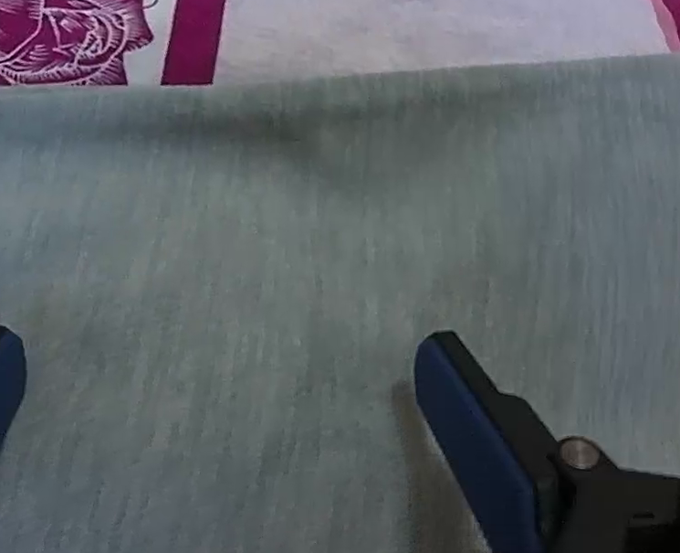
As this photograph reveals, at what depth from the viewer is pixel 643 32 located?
209 mm

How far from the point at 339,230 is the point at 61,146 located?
0.077 m

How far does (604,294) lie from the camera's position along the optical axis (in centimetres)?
15.6

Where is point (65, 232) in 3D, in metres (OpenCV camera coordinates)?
(-0.067, -0.010, 0.125)

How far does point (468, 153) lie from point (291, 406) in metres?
0.088

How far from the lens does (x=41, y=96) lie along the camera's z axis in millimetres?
133

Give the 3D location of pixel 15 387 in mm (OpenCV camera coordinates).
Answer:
(-65, 25, 100)

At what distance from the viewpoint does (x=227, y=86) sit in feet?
0.488

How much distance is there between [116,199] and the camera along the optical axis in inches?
5.19

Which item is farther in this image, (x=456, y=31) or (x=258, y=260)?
(x=456, y=31)

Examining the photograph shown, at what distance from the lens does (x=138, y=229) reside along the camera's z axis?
0.131 metres

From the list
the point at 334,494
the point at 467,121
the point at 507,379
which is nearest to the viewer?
the point at 334,494

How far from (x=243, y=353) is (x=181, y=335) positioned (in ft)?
0.048

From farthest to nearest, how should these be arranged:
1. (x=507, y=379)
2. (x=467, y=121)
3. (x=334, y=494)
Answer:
(x=467, y=121) → (x=507, y=379) → (x=334, y=494)

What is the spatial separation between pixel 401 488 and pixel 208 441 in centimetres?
4.5

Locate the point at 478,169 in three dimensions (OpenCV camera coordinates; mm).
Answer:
(41, -30, 159)

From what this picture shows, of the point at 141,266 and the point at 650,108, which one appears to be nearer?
the point at 141,266

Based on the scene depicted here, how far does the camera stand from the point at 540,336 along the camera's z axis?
0.484ft

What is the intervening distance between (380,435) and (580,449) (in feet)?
0.179

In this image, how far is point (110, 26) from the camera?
0.145 metres

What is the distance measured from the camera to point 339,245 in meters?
0.142

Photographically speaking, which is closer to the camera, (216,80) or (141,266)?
(141,266)

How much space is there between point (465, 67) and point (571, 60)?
0.150 ft
